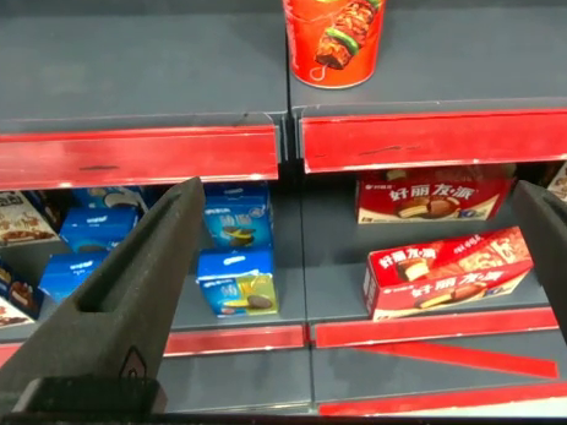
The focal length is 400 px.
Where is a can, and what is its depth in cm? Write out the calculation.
Location: (332, 10)
Edge pixels: (288, 36), (379, 36)
Size in pixels = 379 − 288 = 91 px
Physical size ≈ 6.2 cm
Depth = focal length × physical size ÷ size in pixels = 400 × 6.2 ÷ 91 = 27.3 cm
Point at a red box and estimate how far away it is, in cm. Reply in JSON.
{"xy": [441, 273], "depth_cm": 55.6}
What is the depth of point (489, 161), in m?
0.309
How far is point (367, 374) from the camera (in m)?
0.885
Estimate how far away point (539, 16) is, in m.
0.363
